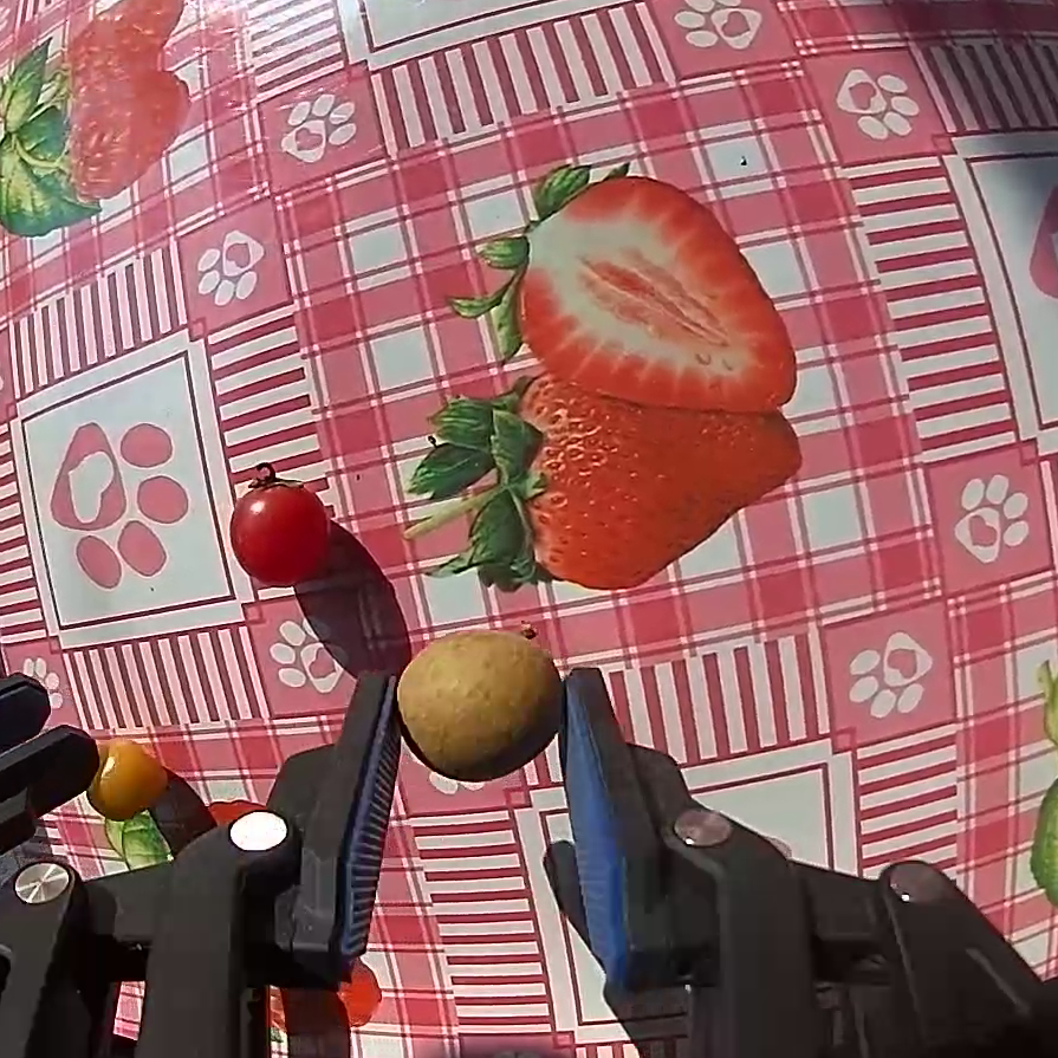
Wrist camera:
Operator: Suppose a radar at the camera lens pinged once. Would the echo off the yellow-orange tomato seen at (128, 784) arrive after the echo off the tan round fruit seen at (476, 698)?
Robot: yes
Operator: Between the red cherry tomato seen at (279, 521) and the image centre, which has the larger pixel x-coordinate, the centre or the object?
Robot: the centre
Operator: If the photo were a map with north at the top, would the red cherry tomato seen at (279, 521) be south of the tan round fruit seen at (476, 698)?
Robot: no
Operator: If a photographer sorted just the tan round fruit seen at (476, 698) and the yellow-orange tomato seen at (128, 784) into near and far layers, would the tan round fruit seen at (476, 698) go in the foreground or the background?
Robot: the foreground
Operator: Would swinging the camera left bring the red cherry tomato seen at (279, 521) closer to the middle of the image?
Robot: yes
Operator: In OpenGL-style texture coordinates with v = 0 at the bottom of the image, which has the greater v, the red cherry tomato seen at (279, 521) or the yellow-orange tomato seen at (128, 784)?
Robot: the red cherry tomato
